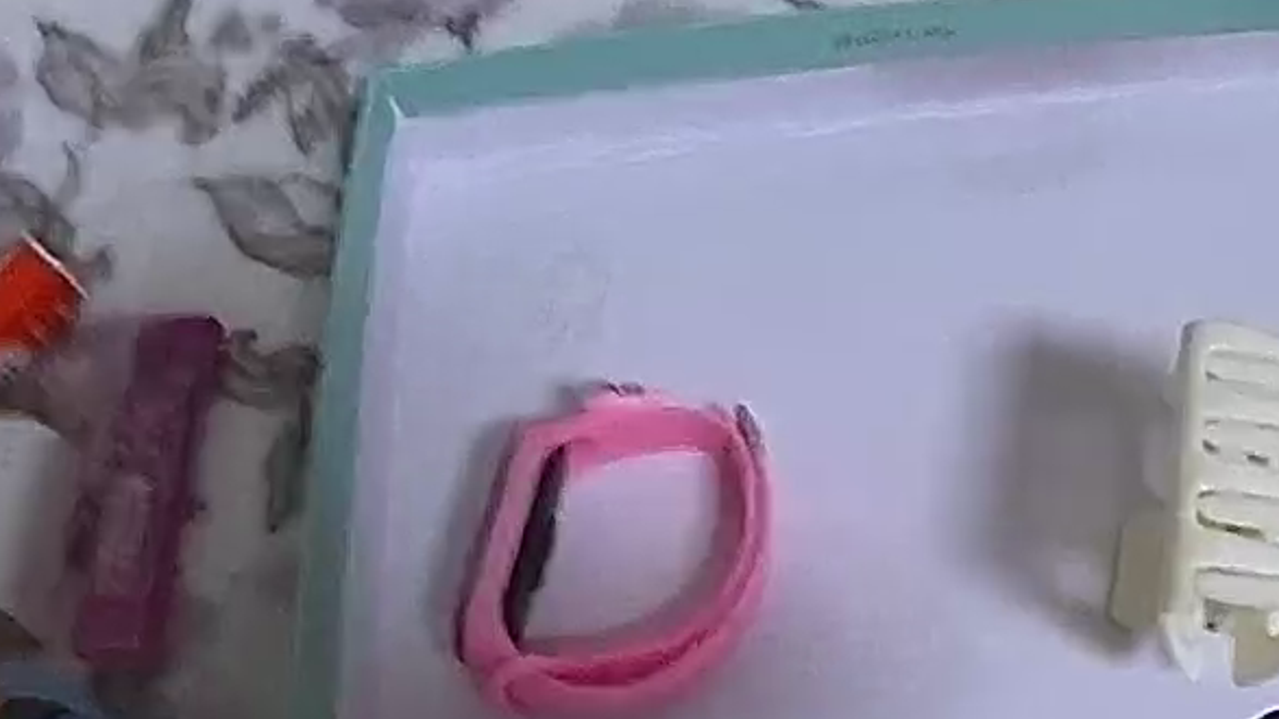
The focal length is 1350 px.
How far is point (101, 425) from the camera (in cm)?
28.1
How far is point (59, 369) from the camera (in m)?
0.292
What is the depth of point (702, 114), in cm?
29.5
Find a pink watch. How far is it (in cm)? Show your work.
Position in the image: (622, 674)
Opposite edges: (482, 534), (763, 586)
Span in pixels = √((763 - 482)² + (586 - 534)²) = 286 px
True span ≈ 4.8 cm
Distance from the camera = focal length · true span / span in pixels = 1350 · 4.8 / 286 = 22.7 cm
